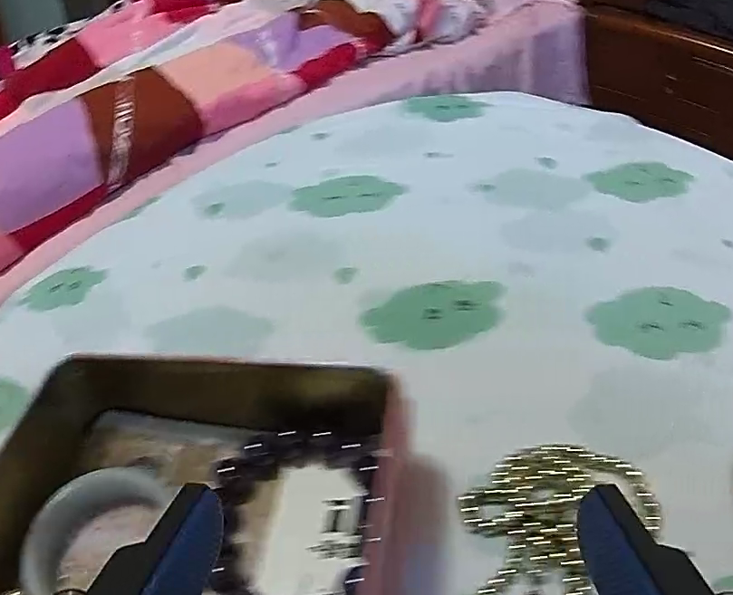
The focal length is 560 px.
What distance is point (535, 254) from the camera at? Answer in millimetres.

approximately 280 millimeters

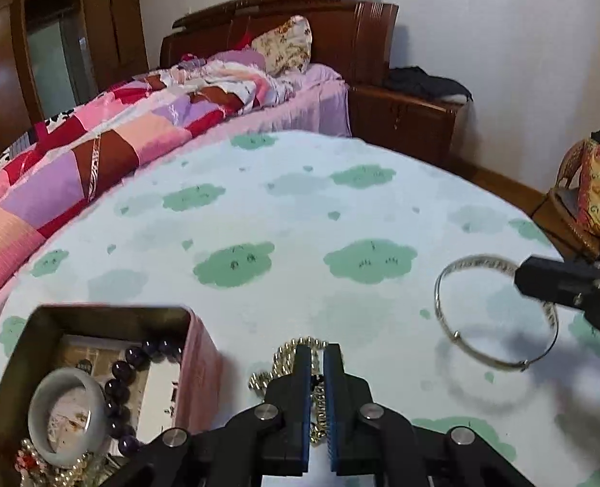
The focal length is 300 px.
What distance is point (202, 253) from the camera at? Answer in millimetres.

approximately 243 millimeters

